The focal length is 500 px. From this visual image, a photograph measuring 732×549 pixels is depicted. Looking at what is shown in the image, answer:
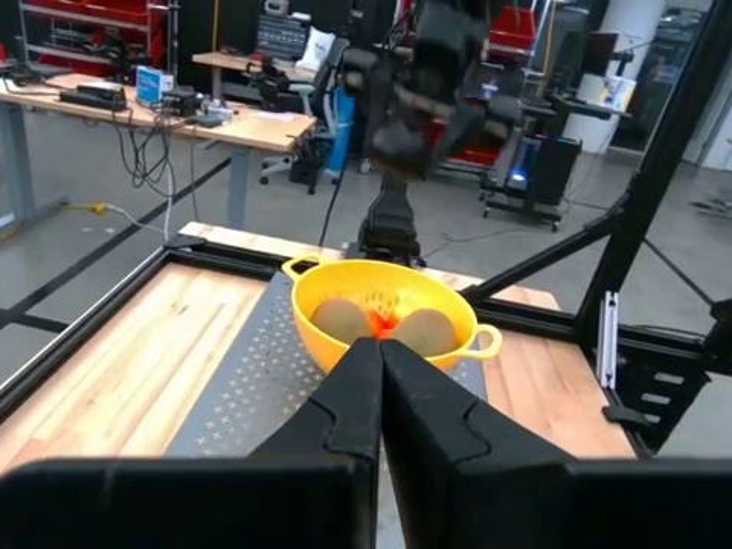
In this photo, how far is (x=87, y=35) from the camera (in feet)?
14.234

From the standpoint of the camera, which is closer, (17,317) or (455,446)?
(455,446)

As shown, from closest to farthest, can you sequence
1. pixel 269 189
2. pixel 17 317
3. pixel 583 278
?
1. pixel 17 317
2. pixel 583 278
3. pixel 269 189

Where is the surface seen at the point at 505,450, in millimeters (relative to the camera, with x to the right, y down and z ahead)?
(17, 22, 62)

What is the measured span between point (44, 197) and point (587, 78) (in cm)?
383.5

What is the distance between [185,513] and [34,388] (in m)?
0.626

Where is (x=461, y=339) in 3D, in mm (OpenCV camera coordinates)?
(74, 51, 393)

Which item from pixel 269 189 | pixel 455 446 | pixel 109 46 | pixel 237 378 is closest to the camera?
pixel 455 446

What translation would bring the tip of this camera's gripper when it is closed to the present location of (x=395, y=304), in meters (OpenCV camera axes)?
(0.023, 0.007, 0.349)

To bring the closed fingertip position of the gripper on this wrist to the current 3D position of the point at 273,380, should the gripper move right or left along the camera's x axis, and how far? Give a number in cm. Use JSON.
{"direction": "left", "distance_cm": 7.9}

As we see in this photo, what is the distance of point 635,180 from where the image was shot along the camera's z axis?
74.1 cm

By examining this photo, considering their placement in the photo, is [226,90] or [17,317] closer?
[17,317]

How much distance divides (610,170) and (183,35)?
14.752 ft

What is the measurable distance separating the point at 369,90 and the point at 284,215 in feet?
9.554

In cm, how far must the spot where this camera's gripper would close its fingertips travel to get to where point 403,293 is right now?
35.2

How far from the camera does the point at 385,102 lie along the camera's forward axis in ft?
1.599

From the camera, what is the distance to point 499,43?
13.946 ft

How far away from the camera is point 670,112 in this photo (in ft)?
2.282

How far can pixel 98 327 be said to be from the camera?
0.647m

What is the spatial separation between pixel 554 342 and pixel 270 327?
0.564 meters

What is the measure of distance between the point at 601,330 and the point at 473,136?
0.469 m

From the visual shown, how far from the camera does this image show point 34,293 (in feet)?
6.862

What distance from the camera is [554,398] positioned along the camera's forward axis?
71.0 cm

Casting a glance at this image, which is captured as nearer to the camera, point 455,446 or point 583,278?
point 455,446

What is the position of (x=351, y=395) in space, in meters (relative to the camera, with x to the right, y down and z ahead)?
(-0.002, 0.019, 0.077)

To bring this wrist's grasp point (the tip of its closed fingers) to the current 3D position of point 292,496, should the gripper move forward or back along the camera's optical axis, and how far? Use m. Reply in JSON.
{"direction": "back", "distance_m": 0.075}

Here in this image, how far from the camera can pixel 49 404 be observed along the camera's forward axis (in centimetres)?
51.9
